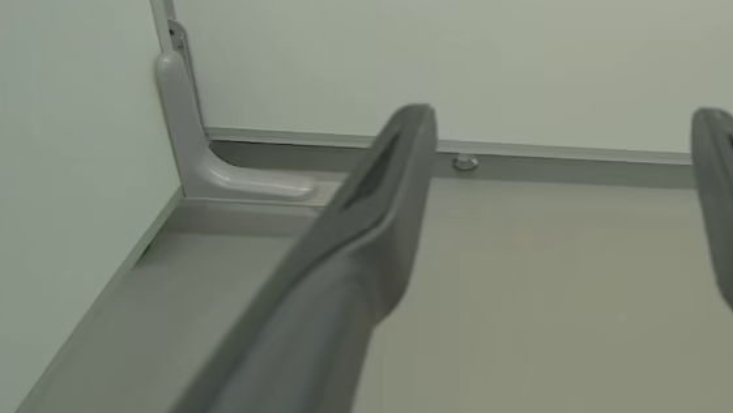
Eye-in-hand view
Say whether the point at (x=567, y=203) sits closer to the lens than the point at (x=457, y=3) does. Return a boolean.
false
What's the range from the camera to the point at (x=515, y=49)? (in centimetres)
79.5
Estimate depth: the point at (x=614, y=33). (in centimetres)
75.6
If you measured straight from the point at (x=416, y=341) to the point at (x=515, y=49) with a ruler, what would you get? (in centimetres)
37.3
From this vantage point, how far off is the point at (x=416, y=341)? (in centimetres)
75.4
